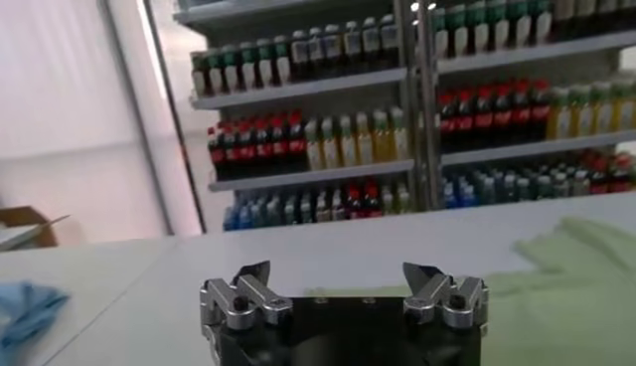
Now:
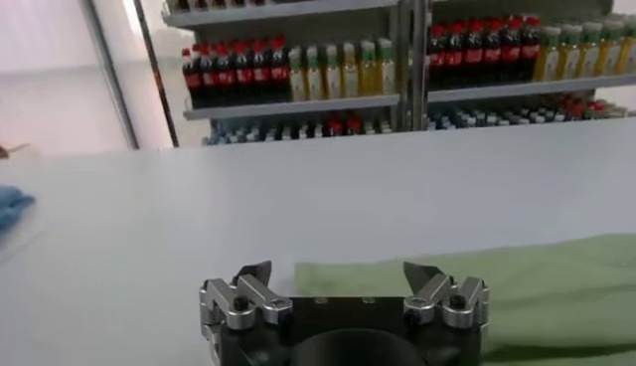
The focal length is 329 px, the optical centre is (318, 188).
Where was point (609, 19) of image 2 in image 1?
[618, 78]
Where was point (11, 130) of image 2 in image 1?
[54, 203]
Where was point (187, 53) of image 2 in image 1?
[212, 131]
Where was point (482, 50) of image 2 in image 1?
[492, 114]
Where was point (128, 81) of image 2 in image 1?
[159, 154]
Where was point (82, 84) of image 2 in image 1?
[119, 159]
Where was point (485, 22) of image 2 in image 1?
[492, 87]
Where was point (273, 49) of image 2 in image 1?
[290, 123]
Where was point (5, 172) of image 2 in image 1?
[45, 263]
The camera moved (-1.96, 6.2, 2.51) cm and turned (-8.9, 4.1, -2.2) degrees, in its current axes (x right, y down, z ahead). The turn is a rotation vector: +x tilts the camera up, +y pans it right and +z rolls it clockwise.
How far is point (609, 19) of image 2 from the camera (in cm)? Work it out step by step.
In image 1: (618, 78)
Lens distortion: small
Corrected for the turn = (618, 78) rotated by (8.9, -4.1, 2.2) degrees = (599, 38)
Disparity in y = 38 - 19 = 19 px
Pixels from centre = 38 - 188 = -150 px
Depth = (focal length × move down - pixels from centre × move ahead) / disparity = (329 × 6.2 - (-150) × 2.51) / 19 = (2039.8 - (-376.5)) / 19 = 2416.3 / 19 = 127.2 cm
